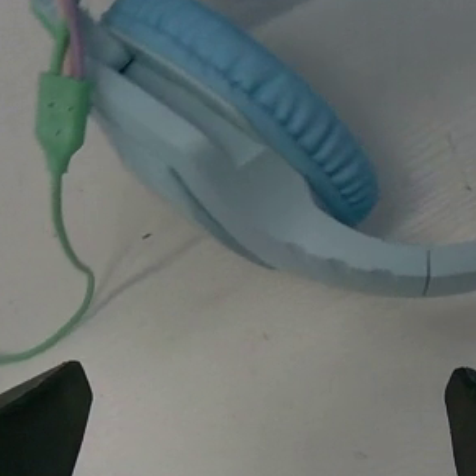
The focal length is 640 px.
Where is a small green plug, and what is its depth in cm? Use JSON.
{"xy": [66, 105], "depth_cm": 19.0}
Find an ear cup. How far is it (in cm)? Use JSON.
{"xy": [159, 20], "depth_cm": 19.3}
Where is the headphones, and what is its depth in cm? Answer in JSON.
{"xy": [218, 126], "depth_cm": 19.1}
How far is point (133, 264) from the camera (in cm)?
30.1
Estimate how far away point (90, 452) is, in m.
0.319
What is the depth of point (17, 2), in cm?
30.7
